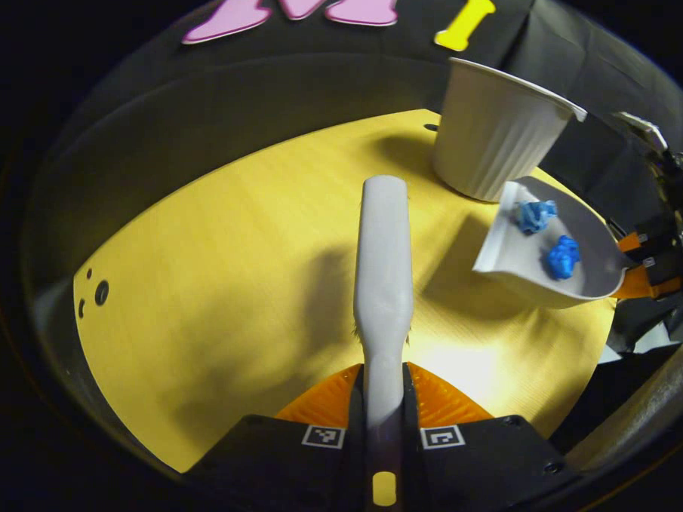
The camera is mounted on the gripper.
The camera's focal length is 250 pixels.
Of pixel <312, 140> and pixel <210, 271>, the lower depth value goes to pixel <210, 271>.
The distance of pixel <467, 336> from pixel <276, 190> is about 30.5 centimetres.
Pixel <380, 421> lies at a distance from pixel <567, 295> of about 16.9 centimetres.
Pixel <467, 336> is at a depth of 19.6 centimetres.
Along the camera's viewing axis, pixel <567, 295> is 12.3 centimetres out.
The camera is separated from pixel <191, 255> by 25.9 centimetres.
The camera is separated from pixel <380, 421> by 8.4 centimetres.
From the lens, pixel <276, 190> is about 31.3 centimetres away.
